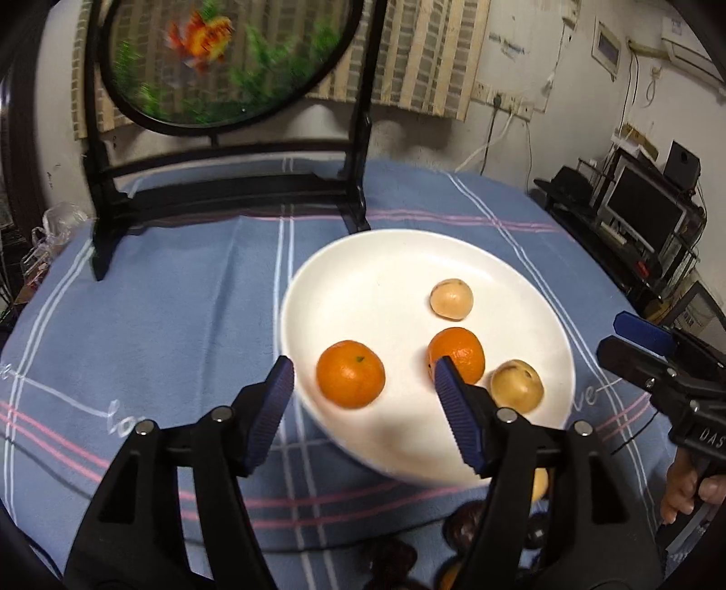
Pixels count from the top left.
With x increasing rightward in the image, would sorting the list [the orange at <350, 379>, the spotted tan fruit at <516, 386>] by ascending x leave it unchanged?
yes
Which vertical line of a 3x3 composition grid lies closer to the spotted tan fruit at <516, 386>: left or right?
right
